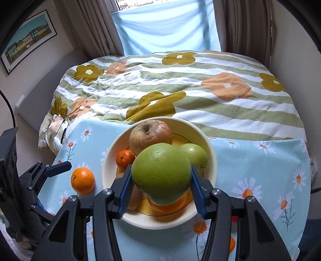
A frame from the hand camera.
Relative to the green fruit at x=161, y=173, the spot at x=189, y=156 is further back by eight centimetres.
The bowl at x=210, y=156 has a depth from the camera of eighteen centimetres.
Taking depth into account, the spot at x=162, y=125 and the bowl at x=210, y=156 are nine centimetres apart.
The distance from the green fruit at x=161, y=173 to the spot at x=68, y=194 is thirty-one centimetres.
A straight line from the spot at x=224, y=43 to the spot at x=61, y=159 would be one hundred forty-six centimetres long.
The vector from the spot at x=189, y=156 to the spot at x=227, y=51 has a length of one hundred thirty-one centimetres.
From the viewpoint of this photo, the spot at x=227, y=51 is eighty-nine centimetres away.
